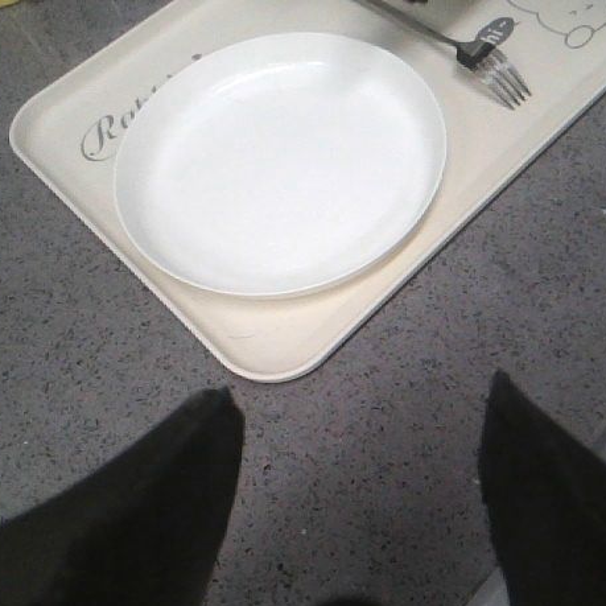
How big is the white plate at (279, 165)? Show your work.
Real span ≈ 18.2 cm
Edge pixels: (116, 165), (444, 165)
Apparent span = 444 - 116 = 328 px
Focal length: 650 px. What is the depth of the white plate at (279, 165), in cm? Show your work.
Depth = focal length * real span / apparent span = 650 * 18.2 / 328 = 36.1 cm
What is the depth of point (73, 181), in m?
0.387
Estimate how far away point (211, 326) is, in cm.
32.5
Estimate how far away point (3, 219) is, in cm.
38.1
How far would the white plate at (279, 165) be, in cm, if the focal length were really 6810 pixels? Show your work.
Depth = focal length * real span / apparent span = 6810 * 18.2 / 328 = 377.9 cm
